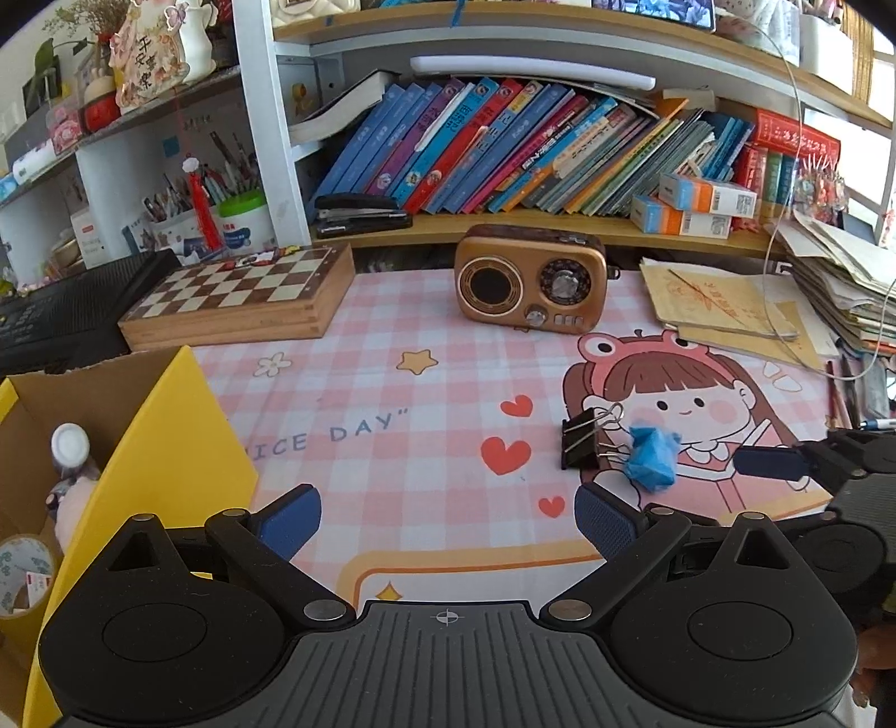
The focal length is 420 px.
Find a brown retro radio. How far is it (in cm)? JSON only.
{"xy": [531, 279], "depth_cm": 35.2}
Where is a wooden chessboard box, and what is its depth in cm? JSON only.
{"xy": [241, 300], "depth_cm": 38.5}
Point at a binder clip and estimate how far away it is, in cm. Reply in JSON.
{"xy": [583, 444], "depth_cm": 26.9}
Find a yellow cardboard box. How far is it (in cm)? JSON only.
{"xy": [163, 443], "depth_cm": 17.0}
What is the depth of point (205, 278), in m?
0.446
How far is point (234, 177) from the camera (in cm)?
58.4
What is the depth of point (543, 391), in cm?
32.5
